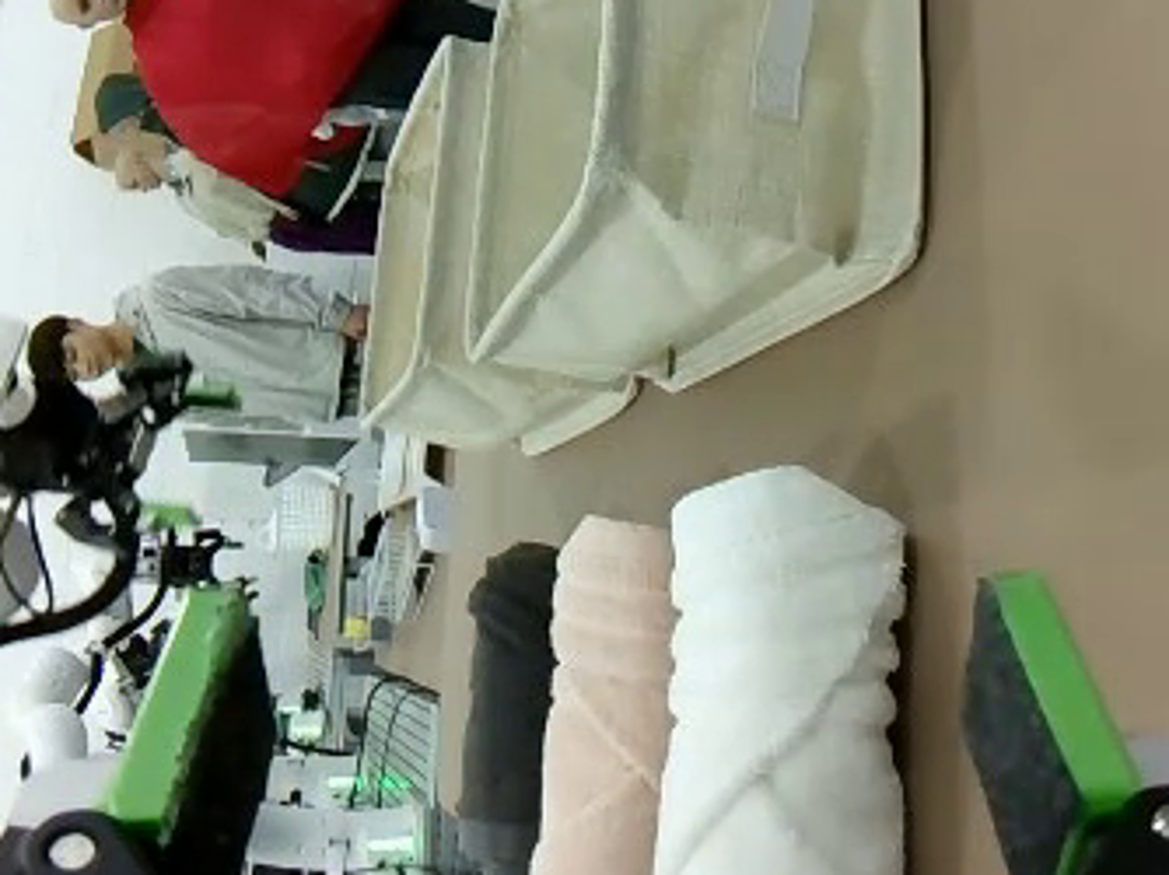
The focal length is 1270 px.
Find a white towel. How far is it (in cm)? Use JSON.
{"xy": [778, 764], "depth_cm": 39.1}
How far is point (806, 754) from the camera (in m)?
0.39
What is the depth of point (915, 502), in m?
0.45
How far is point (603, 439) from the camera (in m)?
0.82
